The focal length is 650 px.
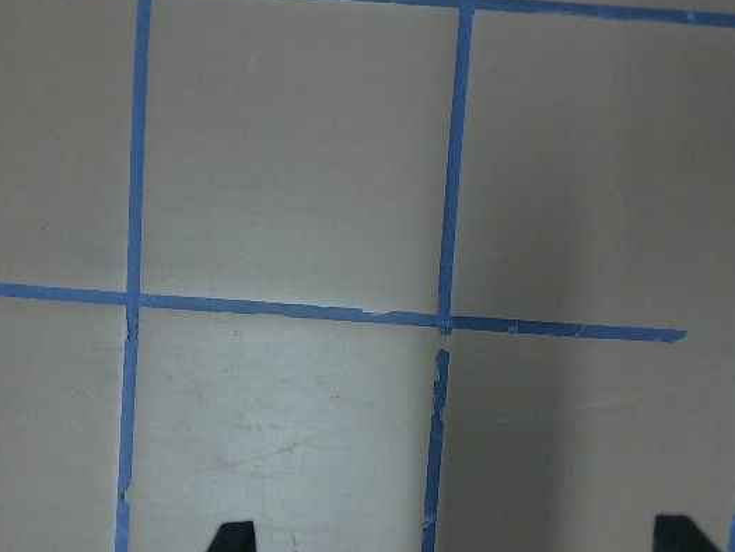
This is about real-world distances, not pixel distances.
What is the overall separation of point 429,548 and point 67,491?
0.29 metres

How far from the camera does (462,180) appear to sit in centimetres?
49.3

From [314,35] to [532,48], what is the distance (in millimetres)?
164

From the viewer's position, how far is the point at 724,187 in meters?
0.48

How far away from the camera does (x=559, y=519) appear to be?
1.631 ft

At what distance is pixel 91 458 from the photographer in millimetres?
516

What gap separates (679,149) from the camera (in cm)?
48.3

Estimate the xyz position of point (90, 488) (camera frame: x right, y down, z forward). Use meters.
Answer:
(-0.218, 0.167, 0.517)

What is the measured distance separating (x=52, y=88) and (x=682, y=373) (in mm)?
528

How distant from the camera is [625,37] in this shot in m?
0.48

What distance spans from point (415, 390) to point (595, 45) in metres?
0.29

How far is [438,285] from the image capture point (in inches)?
19.56

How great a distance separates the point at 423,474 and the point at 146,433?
8.63 inches

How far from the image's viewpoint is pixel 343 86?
496mm

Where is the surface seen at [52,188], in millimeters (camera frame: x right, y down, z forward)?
(-240, -67, 511)

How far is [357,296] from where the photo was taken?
501 millimetres

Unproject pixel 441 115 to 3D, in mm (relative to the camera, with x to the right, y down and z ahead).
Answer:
(56, -121, 493)

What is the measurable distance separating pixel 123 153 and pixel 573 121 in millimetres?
341
